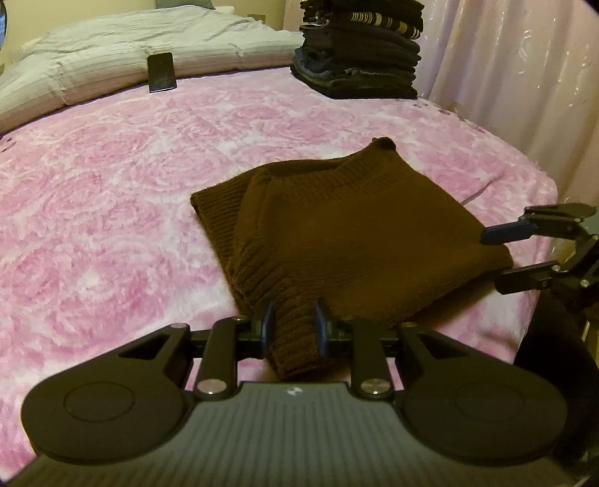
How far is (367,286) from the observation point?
0.205 m

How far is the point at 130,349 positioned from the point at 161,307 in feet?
0.424

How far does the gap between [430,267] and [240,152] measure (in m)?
0.292

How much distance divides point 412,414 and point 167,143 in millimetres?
442

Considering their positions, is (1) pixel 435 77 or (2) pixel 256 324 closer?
(2) pixel 256 324

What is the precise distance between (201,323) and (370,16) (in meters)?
0.801

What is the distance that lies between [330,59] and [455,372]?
2.469 feet

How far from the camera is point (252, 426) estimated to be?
0.050 metres

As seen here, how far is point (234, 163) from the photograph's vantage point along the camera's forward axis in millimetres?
355

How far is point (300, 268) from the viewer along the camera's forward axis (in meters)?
0.203

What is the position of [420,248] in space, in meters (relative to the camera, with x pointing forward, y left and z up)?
(0.238, -0.114, -0.003)

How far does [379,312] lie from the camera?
18.5 centimetres

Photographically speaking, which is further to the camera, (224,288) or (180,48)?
(180,48)

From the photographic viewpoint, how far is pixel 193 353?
90mm

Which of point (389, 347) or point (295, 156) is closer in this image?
point (389, 347)

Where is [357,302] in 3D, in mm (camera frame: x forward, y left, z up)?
(193, -45, -40)

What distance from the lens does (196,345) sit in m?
0.090

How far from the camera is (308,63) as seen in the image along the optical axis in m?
0.688

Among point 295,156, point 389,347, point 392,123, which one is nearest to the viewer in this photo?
point 389,347

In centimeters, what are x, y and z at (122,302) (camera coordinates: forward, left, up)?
(18.9, 13.5, -4.5)

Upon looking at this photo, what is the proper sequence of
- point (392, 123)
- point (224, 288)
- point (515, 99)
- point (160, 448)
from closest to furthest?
1. point (160, 448)
2. point (224, 288)
3. point (392, 123)
4. point (515, 99)

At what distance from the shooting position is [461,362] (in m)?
0.065

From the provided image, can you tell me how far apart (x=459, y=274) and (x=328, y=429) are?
0.209 m
